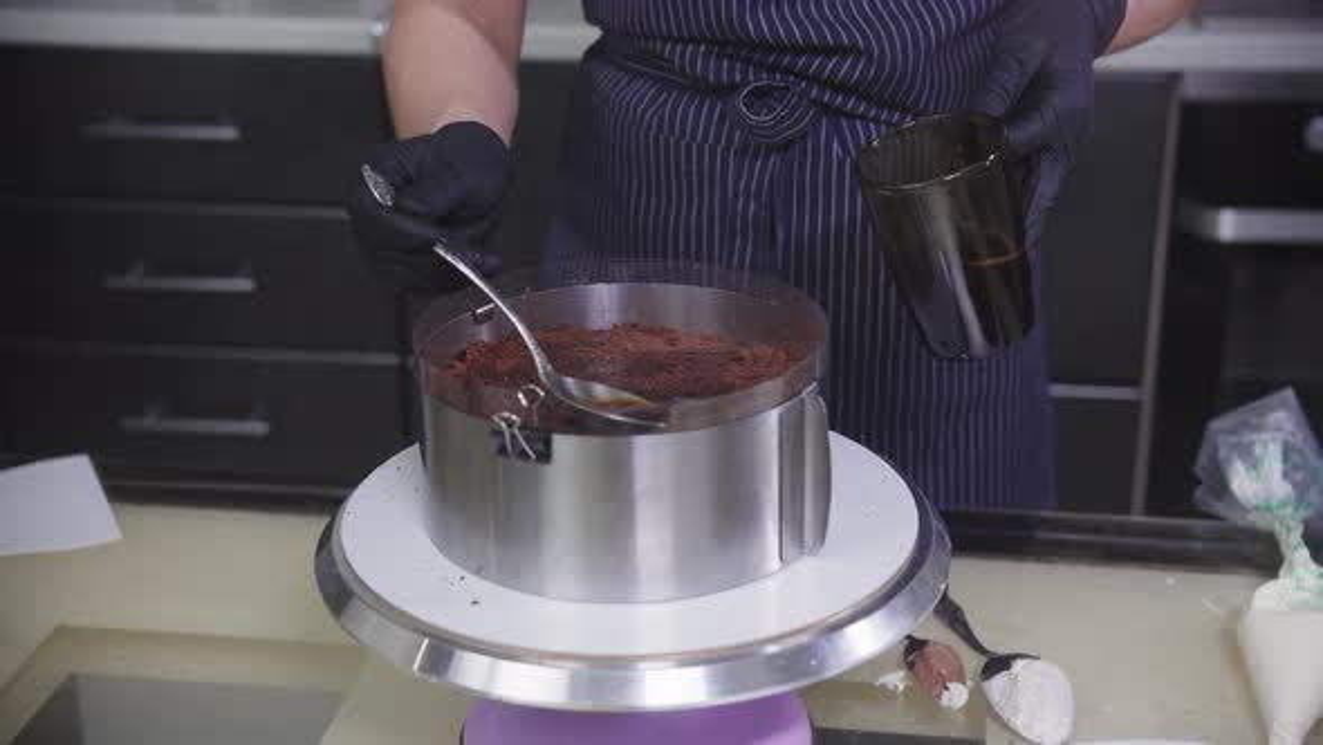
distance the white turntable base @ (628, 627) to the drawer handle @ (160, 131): 1.6 m
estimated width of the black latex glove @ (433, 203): 0.1 m
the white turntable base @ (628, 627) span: 0.3 m
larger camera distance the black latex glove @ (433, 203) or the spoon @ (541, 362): the black latex glove
